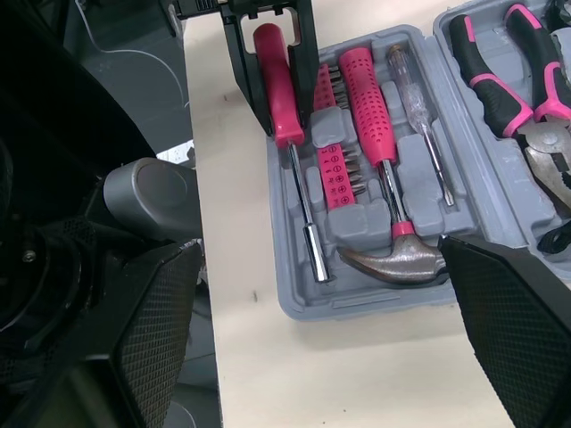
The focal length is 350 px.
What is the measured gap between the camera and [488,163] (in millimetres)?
189

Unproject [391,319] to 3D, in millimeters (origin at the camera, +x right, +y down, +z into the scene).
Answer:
(58, 58, 192)

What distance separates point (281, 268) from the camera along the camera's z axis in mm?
204

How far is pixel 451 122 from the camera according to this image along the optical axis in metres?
0.20

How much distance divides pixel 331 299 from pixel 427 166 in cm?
9.5

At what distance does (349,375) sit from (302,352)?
29 millimetres

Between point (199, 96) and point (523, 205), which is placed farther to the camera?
point (199, 96)

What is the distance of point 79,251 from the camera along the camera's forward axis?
0.837 feet

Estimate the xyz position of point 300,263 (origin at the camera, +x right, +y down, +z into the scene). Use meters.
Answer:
(0.008, 0.029, 0.209)

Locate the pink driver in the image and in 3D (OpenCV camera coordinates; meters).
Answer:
[275,94], at (-0.007, -0.072, 0.209)

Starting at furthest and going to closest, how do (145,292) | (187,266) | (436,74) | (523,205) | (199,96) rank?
(199,96) > (436,74) > (523,205) > (187,266) > (145,292)

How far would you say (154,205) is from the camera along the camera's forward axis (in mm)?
360

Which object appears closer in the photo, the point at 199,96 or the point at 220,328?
the point at 220,328

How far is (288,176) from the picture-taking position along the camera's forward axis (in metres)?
0.23

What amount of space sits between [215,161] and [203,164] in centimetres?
1.0

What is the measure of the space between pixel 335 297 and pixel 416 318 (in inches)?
1.79

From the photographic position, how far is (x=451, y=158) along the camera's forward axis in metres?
0.20

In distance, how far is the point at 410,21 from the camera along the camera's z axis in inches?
11.19
